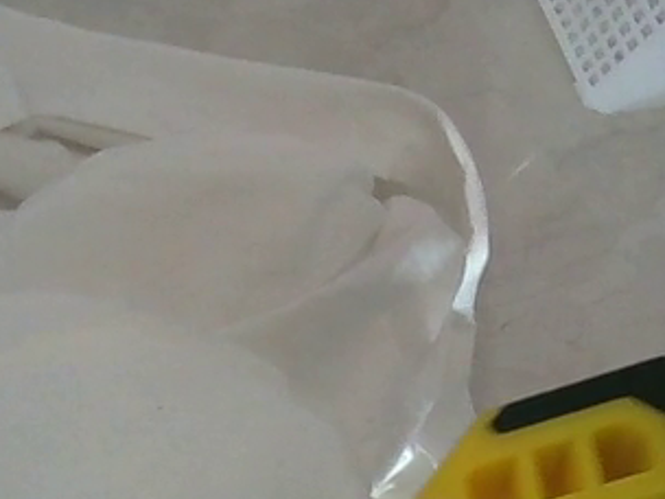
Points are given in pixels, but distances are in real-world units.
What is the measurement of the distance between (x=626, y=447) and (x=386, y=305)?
20.7 centimetres

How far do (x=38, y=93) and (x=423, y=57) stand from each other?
23.0cm

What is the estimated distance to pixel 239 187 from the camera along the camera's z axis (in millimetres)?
316

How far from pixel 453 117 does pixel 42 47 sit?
225 mm

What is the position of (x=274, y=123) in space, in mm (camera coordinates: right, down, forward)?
(-26, -59, 425)

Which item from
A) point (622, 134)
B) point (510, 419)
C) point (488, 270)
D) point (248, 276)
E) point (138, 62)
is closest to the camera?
point (510, 419)

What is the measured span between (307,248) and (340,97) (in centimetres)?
12.8

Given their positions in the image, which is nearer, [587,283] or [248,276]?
[248,276]

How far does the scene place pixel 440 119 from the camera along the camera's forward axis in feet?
1.344

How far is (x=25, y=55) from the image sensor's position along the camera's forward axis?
1.194 feet

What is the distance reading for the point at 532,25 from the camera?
1.902 ft

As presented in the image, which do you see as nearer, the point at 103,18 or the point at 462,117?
the point at 103,18

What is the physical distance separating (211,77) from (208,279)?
0.145 m

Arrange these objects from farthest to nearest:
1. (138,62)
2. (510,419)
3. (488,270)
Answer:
(488,270), (138,62), (510,419)

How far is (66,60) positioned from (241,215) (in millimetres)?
121

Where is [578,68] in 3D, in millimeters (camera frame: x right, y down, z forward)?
(162, -118, 566)

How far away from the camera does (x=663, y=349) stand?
517 millimetres

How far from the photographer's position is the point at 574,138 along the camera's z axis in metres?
0.554

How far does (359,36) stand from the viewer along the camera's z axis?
0.486 meters

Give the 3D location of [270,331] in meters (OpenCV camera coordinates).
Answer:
(-0.022, 0.030, 0.313)

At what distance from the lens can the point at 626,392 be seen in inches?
5.91

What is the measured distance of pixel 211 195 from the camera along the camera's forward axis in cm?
30.9

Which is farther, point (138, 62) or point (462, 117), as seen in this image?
point (462, 117)
